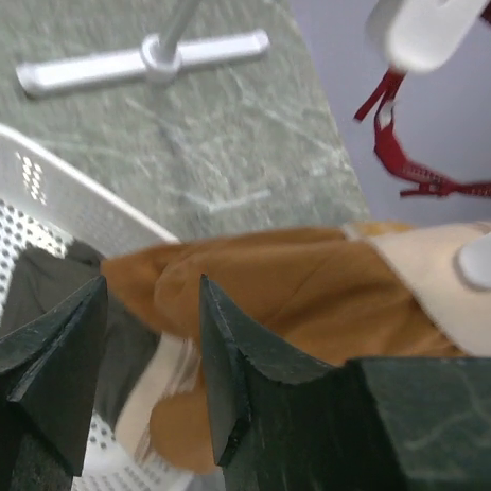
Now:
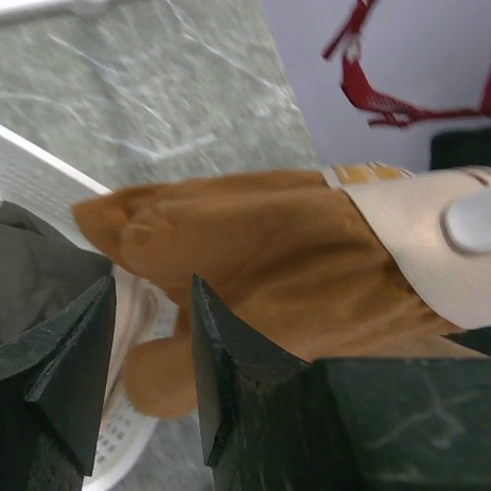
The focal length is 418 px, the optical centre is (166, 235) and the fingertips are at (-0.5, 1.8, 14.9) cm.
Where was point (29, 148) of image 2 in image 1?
[104, 194]
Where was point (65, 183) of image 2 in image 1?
[131, 227]
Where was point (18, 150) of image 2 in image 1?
[95, 195]
